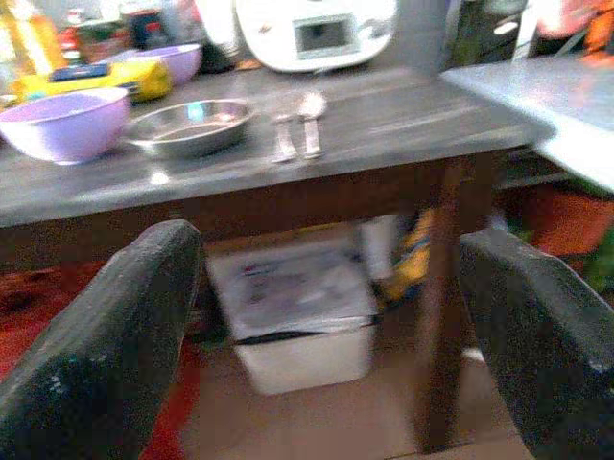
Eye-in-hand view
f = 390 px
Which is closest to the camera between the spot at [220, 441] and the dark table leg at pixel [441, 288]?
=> That's the dark table leg at pixel [441, 288].
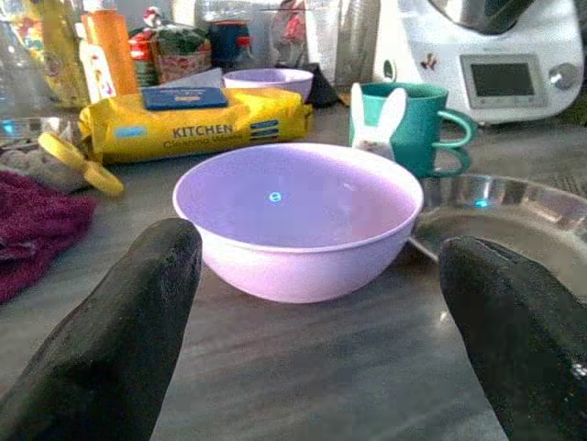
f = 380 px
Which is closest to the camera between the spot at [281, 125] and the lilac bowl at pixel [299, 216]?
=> That's the lilac bowl at pixel [299, 216].
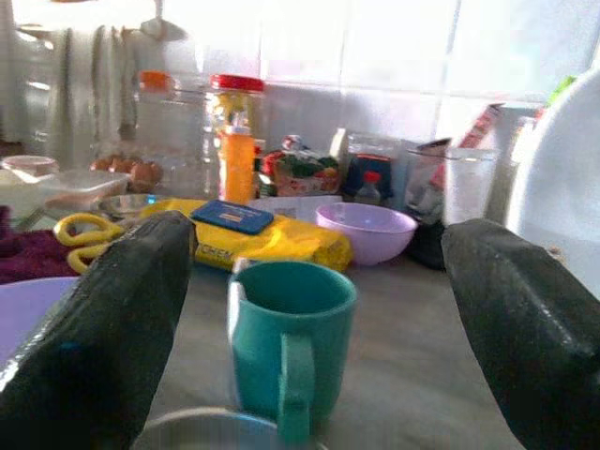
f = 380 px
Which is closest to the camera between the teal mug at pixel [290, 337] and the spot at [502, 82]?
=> That's the teal mug at pixel [290, 337].
